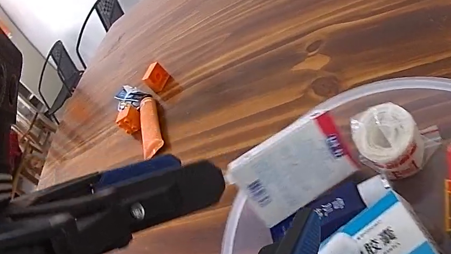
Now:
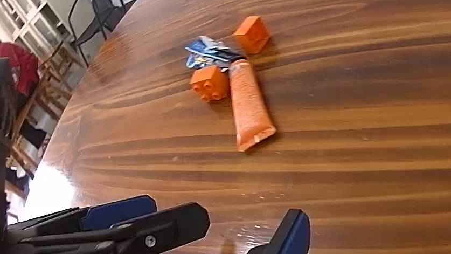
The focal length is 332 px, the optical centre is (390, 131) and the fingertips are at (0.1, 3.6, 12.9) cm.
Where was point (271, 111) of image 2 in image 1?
[164, 130]
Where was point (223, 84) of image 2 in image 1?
[136, 118]
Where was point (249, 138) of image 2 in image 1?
[150, 152]
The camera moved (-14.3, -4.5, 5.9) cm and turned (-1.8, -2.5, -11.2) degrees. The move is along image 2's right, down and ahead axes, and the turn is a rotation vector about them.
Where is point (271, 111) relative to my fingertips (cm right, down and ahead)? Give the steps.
In image 1: (164, 130)
Lens distortion: too large to triangulate
Depth ≈ 28.6 cm
Right of the camera ≈ -10.7 cm
Down from the camera ≈ -1.8 cm
Offset = (right, down, depth) − fingertips = (-10.7, -1.8, 28.6) − (0.1, 3.6, 12.9) = (-10.8, -5.4, 15.7) cm
Would closing now pinch that exact spot? no
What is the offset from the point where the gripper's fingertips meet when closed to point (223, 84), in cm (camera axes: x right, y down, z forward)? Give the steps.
In image 1: (136, 118)
Lens distortion: too large to triangulate
Depth ≈ 30.6 cm
Right of the camera ≈ -17.0 cm
Down from the camera ≈ -4.8 cm
Offset = (right, down, depth) − fingertips = (-17.0, -4.8, 30.6) − (0.1, 3.6, 12.9) = (-17.1, -8.4, 17.7) cm
Would closing now pinch that exact spot? no
